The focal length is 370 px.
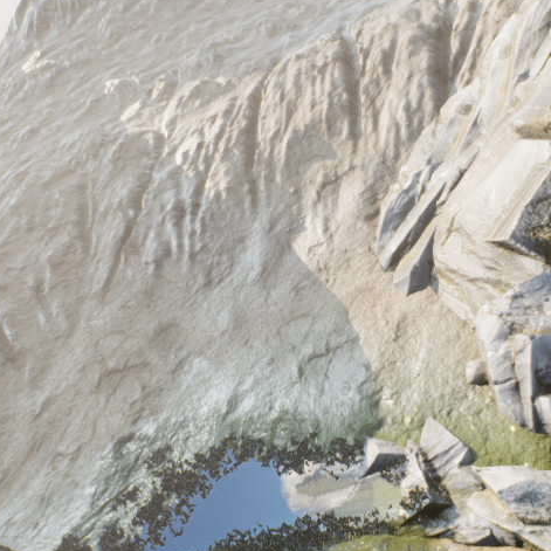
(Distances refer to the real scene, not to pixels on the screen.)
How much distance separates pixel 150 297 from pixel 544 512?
24.5 meters

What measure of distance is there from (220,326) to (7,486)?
13540 mm

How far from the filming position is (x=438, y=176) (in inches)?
772

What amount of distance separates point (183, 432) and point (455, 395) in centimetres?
1260

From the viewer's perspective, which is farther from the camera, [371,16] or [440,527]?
[371,16]

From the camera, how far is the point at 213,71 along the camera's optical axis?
4965 cm

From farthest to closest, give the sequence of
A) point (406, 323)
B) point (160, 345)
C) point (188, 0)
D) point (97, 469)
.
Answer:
1. point (188, 0)
2. point (160, 345)
3. point (97, 469)
4. point (406, 323)

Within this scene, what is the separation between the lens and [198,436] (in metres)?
17.5

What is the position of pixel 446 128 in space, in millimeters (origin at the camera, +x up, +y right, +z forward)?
(8300, 9757, 21091)

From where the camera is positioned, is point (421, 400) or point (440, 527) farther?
point (421, 400)

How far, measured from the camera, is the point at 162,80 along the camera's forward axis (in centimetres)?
5316

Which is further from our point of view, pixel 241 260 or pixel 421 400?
pixel 241 260

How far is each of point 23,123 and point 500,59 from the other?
64.0 m

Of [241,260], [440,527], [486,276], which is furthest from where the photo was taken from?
[241,260]

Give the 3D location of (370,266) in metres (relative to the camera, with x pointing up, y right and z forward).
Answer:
(0.47, 5.26, 20.23)

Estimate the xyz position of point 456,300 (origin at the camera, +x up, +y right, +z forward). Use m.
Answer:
(-1.08, 7.85, 15.46)

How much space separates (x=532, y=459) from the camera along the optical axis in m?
9.88

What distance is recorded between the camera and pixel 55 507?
17.8 meters

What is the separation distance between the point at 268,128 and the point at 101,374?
23.5 m

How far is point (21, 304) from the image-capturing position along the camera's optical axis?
30.0 metres

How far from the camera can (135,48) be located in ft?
230

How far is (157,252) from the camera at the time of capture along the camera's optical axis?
28960 mm

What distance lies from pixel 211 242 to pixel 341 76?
17835 millimetres
